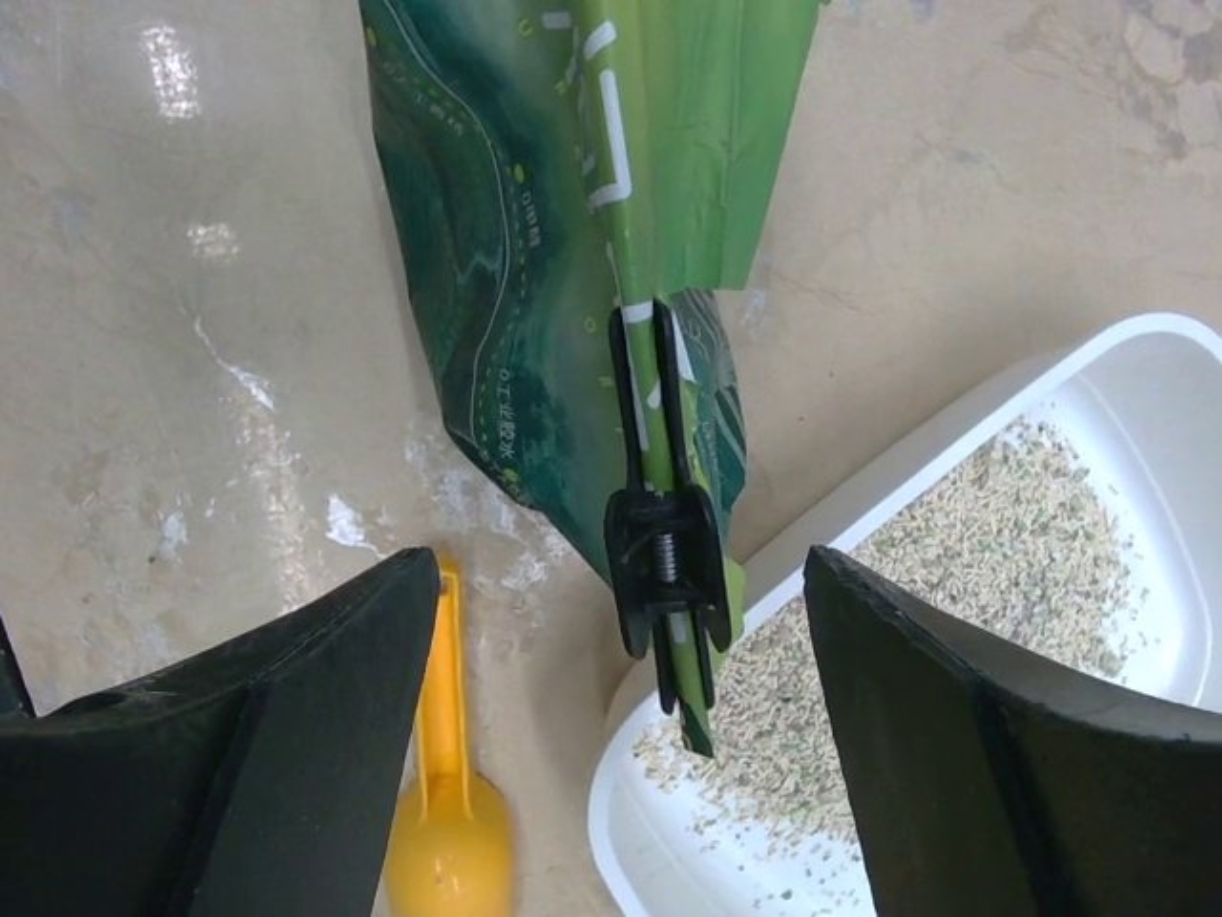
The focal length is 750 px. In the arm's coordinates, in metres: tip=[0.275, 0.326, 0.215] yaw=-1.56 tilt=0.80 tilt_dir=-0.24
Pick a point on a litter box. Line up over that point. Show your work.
Litter box: pixel (1131, 396)
Where the gripper would land: (613, 554)
Offset right in the image ≈ 0.300 m
Offset up in the image ≈ 0.030 m
Image right, in the arm's axes = (cos(yaw), sin(yaw)) = (cos(-1.56), sin(-1.56)) = (0.011, -1.000)
Image up, in the arm's axes = (-sin(yaw), cos(yaw)) = (1.000, 0.011)
Move = offset right × image right + offset up × image up = 0.300 × (0.011, -1.000) + 0.030 × (1.000, 0.011) = (0.033, -0.300) m
Target = tip + move = (0.275, 0.326) + (0.033, -0.300) = (0.308, 0.026) m
Length of the move = √(0.033² + (-0.300)²) = 0.302 m
Lined up already (within 0.02 m)? 0.302 ≥ 0.02, so no
